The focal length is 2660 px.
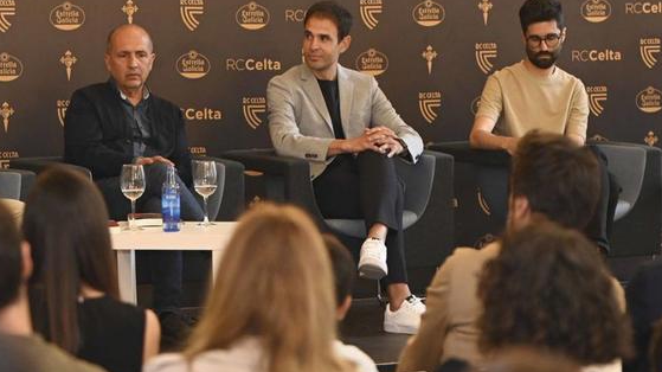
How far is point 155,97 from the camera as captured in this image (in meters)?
11.6

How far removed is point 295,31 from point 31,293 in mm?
7151

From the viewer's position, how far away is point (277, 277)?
433 cm

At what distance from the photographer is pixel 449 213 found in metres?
12.0

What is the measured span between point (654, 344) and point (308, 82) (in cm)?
691

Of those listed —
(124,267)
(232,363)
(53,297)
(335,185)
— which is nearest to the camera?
(232,363)

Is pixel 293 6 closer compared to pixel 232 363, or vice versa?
pixel 232 363

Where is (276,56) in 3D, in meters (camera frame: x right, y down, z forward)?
(-0.26, -0.61, 12.59)

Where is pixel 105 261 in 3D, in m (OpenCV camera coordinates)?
(-0.48, 0.16, 5.62)

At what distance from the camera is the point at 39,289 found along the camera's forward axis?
5.54 m

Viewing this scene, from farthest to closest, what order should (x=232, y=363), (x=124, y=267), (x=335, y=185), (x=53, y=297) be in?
(x=335, y=185), (x=124, y=267), (x=53, y=297), (x=232, y=363)

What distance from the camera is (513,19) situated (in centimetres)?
1317

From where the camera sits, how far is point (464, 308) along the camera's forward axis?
573 centimetres

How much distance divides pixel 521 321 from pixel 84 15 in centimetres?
787

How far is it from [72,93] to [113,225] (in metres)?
1.86

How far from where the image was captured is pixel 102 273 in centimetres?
560

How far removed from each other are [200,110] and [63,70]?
2.34ft

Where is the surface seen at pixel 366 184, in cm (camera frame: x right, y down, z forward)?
(15, -1, 1110)

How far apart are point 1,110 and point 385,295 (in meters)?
1.95

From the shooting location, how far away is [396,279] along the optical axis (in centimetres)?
1115

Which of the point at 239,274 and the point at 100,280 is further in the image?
the point at 100,280

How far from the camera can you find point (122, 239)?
938 centimetres

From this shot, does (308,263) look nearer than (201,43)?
Yes
